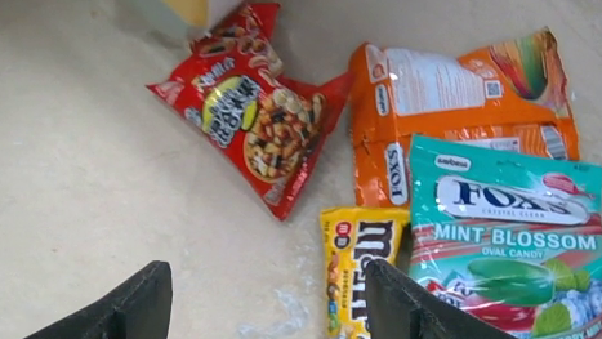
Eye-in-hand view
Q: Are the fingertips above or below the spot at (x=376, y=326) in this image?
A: Above
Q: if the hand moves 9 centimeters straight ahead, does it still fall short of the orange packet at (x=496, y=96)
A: Yes
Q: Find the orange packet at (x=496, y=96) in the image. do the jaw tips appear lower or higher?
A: Lower
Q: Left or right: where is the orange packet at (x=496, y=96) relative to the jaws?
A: Right
